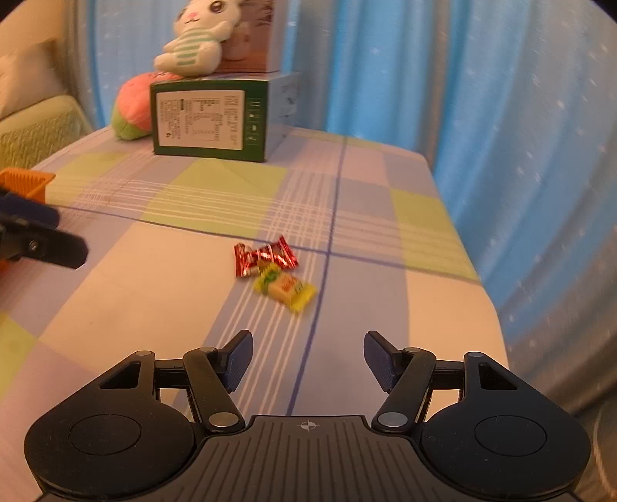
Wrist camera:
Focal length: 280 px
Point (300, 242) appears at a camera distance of 28.2 cm.
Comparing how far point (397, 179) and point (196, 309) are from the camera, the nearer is point (196, 309).
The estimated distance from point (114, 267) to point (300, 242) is 18.7 cm.
